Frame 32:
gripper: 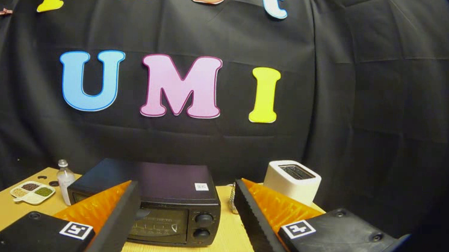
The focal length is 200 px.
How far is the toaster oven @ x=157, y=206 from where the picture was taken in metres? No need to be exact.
0.34 metres
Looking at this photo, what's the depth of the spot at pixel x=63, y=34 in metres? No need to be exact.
0.61 metres
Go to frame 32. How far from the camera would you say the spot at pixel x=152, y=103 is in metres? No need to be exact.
0.81 metres
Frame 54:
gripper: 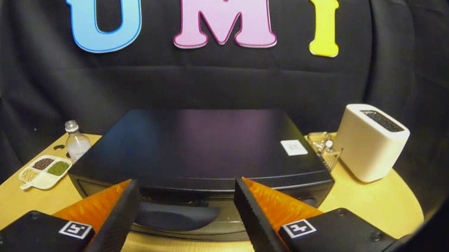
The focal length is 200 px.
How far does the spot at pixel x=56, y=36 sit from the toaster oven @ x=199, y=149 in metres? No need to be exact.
0.74 metres
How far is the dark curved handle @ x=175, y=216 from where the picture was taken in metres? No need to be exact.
0.17 metres
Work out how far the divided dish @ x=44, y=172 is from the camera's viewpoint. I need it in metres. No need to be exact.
0.36 metres
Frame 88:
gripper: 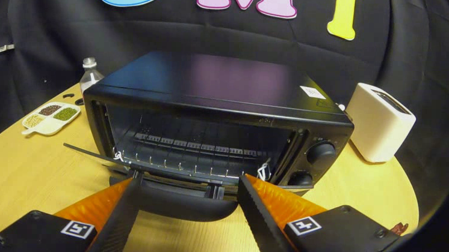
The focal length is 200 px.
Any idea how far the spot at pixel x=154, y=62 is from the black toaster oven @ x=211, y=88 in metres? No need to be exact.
0.13 metres
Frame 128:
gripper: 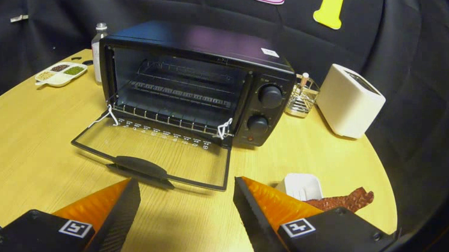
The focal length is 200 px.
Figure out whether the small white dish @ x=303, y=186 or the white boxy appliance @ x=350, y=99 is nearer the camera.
The small white dish
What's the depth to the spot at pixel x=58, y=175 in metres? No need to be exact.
0.23 metres
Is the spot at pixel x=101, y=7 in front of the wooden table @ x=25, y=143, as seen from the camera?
No
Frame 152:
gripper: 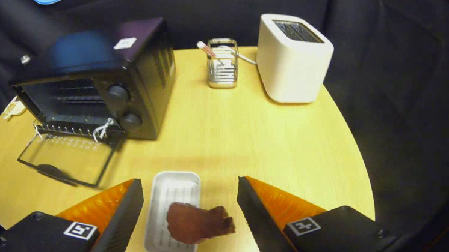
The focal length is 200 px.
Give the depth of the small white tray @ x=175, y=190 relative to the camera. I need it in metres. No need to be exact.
0.28 metres
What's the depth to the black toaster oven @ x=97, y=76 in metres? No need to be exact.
0.23 metres
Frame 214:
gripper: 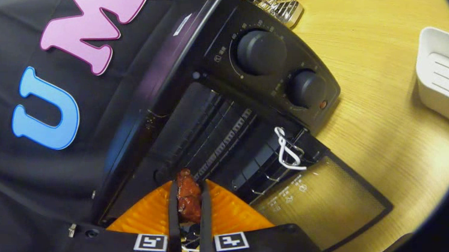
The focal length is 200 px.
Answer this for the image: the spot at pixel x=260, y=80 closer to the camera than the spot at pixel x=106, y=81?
Yes
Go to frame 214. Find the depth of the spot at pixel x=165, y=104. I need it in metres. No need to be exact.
0.13 metres
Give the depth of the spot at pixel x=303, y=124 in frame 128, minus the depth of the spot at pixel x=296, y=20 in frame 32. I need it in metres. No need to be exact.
-0.48 metres
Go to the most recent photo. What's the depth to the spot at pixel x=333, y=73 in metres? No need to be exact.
0.23 metres
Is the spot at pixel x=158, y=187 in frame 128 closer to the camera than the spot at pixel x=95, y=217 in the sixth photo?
No
